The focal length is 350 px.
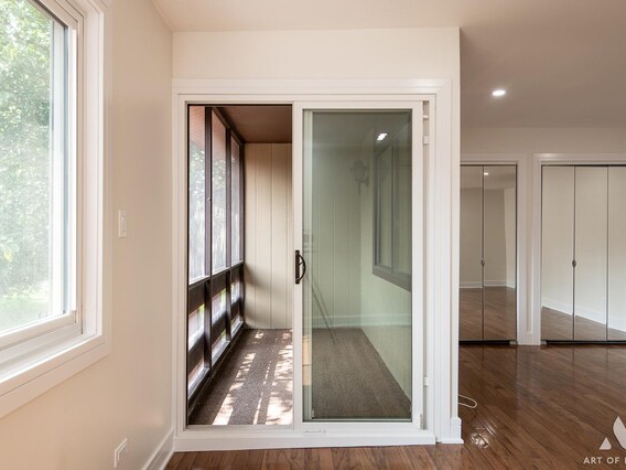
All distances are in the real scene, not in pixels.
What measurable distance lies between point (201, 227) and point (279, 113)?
1502 millimetres

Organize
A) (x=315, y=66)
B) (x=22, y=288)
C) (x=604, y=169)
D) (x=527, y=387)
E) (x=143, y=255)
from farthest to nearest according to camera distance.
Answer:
(x=604, y=169)
(x=527, y=387)
(x=315, y=66)
(x=143, y=255)
(x=22, y=288)

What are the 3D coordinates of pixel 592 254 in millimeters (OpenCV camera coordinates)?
(3442, 238, 4320)

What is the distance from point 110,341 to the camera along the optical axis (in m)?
1.47

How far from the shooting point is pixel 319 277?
222cm

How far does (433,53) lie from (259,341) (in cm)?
351

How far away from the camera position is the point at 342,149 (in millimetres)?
2218

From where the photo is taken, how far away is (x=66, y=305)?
1.35 metres

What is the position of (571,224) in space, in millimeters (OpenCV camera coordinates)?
(3169, -128, 4299)

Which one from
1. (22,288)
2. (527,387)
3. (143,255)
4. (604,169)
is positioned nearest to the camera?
(22,288)

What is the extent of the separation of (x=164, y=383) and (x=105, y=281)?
0.93 meters

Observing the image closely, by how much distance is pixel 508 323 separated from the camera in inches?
169

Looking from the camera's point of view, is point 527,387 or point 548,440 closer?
point 548,440

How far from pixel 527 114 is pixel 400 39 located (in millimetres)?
2389

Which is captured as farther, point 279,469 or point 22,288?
point 279,469

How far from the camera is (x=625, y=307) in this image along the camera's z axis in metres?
4.35

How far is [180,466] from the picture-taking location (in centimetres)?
200

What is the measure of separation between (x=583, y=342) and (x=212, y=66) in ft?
16.6

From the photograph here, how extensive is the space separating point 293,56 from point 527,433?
2.86 m

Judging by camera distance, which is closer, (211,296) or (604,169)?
(211,296)

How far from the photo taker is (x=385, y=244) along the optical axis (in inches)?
88.8

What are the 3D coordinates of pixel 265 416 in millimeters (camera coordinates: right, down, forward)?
(-342, 1288, 2474)

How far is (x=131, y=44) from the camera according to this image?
167cm
